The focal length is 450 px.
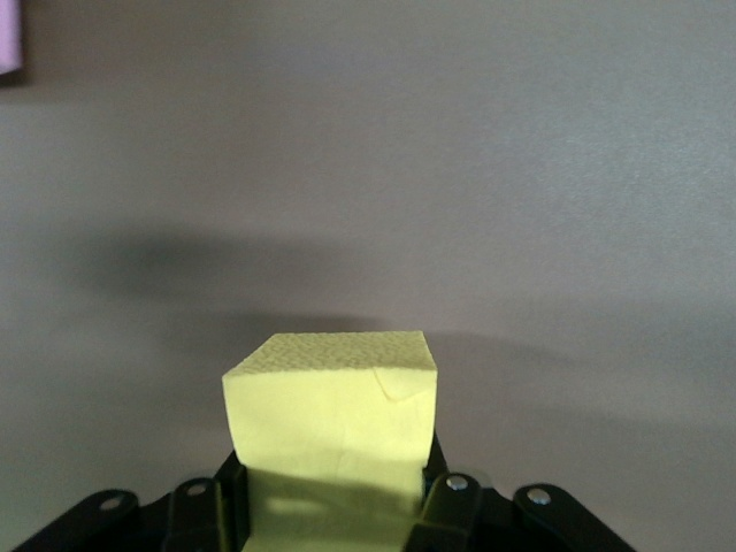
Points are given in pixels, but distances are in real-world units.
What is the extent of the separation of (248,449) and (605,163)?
19.7 cm

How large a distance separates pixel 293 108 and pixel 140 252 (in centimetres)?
11.4

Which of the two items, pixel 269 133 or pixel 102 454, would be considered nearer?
pixel 269 133

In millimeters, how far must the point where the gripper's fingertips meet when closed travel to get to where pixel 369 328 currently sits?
79

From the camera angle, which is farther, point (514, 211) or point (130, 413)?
point (130, 413)

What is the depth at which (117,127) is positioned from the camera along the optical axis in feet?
0.761

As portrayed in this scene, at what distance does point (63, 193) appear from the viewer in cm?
24.2

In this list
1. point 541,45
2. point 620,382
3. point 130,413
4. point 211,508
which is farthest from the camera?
point 130,413

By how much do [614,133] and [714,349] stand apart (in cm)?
11.6

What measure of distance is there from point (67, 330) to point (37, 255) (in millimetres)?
45

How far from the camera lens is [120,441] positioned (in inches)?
10.37

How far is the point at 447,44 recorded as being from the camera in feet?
0.683

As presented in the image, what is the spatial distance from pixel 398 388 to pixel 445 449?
140 millimetres

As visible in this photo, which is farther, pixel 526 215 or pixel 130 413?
pixel 130 413

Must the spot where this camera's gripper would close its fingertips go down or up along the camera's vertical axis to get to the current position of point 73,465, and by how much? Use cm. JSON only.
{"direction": "down", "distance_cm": 5.5}

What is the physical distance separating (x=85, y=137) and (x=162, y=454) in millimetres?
184

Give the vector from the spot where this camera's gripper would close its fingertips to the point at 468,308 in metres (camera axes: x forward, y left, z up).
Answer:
(0.064, -0.061, 0.044)

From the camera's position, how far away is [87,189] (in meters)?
0.239

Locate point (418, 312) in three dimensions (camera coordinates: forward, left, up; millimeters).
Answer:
(231, -24, -18)

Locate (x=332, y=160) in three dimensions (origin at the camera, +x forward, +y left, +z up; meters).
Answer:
(0.223, 0.019, 0.059)

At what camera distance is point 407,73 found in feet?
0.697

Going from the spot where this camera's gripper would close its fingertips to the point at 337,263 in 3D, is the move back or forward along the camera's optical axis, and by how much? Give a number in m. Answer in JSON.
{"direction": "forward", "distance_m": 0.067}

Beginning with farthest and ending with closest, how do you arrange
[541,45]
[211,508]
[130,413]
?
[130,413] > [541,45] > [211,508]

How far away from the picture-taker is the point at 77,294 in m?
0.251

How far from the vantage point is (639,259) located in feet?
0.703

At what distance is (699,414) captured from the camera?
0.222 m

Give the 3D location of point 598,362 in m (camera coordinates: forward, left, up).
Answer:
(0.224, -0.116, -0.043)
